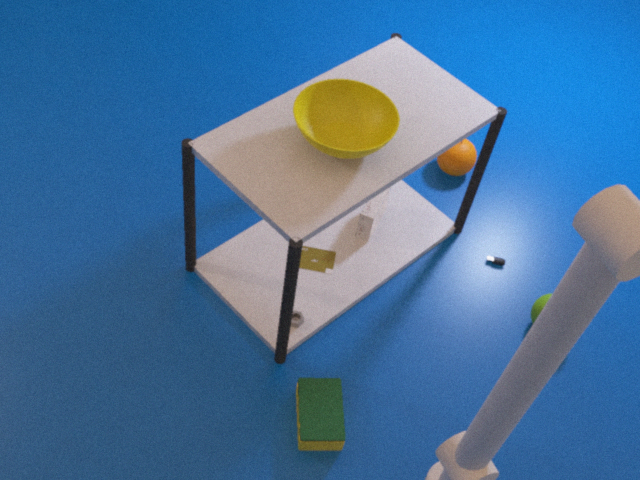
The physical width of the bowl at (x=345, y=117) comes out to 16 cm.
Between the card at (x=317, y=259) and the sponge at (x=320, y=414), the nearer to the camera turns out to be the sponge.
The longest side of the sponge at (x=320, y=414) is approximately 11 cm.
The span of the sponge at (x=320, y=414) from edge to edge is 7 cm.
